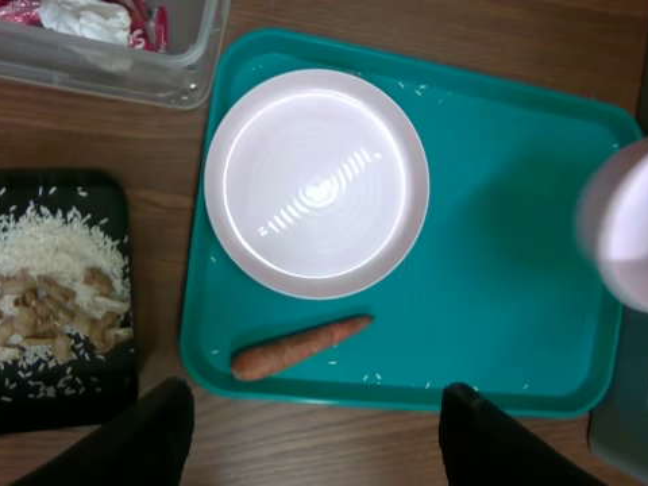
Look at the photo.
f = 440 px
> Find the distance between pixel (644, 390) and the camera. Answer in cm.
Roughly 40.7cm.
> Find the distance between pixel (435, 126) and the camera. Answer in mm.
396mm.
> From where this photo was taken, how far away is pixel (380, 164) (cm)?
38.1cm, roughly.
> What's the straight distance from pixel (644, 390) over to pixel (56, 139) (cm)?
~55.5cm
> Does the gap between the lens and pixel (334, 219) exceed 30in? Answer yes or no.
no
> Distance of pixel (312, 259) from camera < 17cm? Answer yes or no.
no
